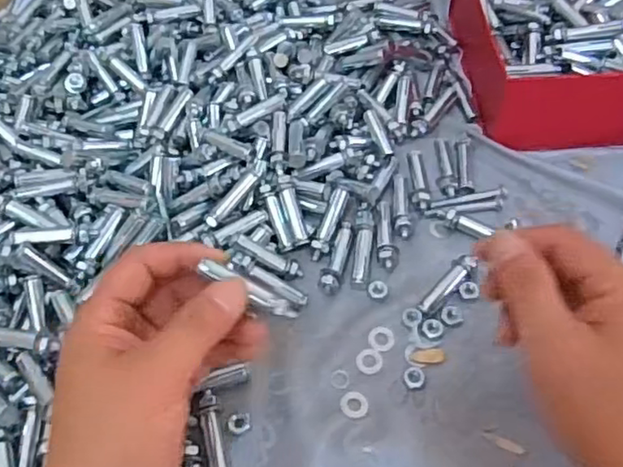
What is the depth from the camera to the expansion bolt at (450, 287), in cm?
40.8
